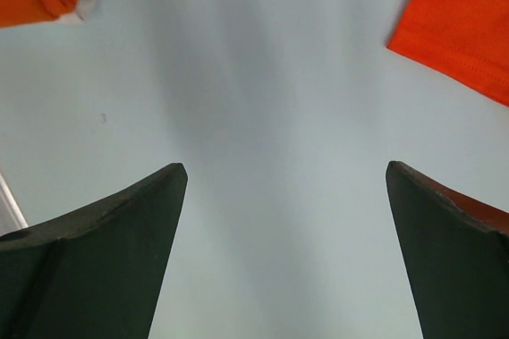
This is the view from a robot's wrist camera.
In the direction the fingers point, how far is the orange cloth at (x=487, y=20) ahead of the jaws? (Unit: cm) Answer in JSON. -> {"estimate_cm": 10.4}
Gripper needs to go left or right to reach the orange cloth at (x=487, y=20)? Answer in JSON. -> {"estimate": "right"}
